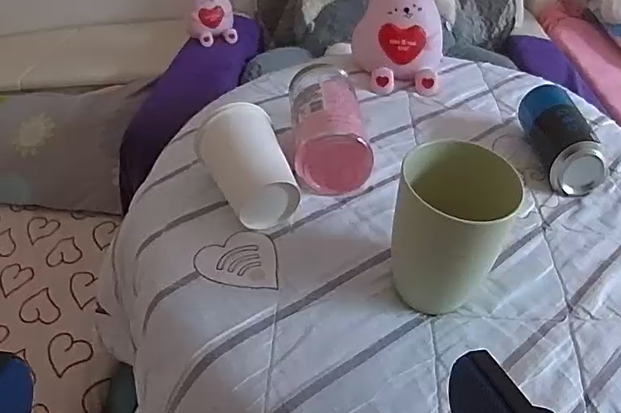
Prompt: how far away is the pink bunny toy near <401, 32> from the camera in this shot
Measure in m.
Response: 0.543 m.

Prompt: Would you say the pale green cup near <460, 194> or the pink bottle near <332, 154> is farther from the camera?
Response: The pink bottle.

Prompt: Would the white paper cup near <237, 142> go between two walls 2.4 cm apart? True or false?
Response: False.

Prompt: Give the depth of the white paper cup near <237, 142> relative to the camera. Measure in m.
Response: 0.403 m.

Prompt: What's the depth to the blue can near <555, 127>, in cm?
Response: 39.9 cm.

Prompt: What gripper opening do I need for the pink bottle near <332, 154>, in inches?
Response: 2.3 in.

